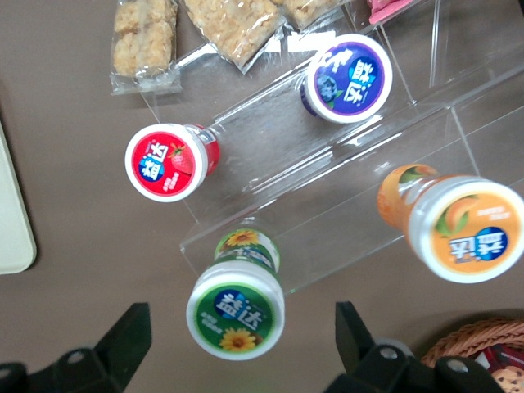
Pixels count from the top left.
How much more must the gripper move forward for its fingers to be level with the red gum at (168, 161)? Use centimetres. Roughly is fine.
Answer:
The approach depth from the fingertips to the red gum at (168, 161) is about 7 cm.
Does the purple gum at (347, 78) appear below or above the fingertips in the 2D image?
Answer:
In the 2D image, the purple gum at (347, 78) is above the fingertips.
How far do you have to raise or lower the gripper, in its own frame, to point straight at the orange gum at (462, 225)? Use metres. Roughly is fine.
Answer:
The TCP, moving up or down in the gripper's frame to center on the orange gum at (462, 225), needs to go 0.04 m up.
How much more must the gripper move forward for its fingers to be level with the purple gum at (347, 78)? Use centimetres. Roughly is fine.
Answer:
The approach depth from the fingertips to the purple gum at (347, 78) is about 6 cm.
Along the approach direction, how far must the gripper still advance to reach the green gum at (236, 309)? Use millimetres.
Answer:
Counting only the direction the gripper points, the green gum at (236, 309) is ahead of the jaw tips by 14 mm.
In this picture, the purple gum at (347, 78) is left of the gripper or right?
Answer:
To grasp the purple gum at (347, 78), the jaws have to slide right.
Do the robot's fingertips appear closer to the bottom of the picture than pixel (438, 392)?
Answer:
No.
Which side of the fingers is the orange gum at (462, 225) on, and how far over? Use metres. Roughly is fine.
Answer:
The left/right displacement of the orange gum at (462, 225) relative to the tool tip is 0.11 m to the right.
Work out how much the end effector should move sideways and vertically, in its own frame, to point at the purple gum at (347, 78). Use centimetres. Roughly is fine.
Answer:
In the gripper's frame, pointing the fingers straight at the purple gum at (347, 78) calls for a shift of 6 cm to the right and 12 cm up.
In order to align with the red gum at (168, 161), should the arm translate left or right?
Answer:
With respect to the fingers, the red gum at (168, 161) is located on the left.
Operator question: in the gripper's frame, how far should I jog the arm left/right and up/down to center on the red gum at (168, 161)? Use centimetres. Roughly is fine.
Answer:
Aligning the claw with the red gum at (168, 161) in the gripper's frame takes 6 cm to the left and 7 cm up.
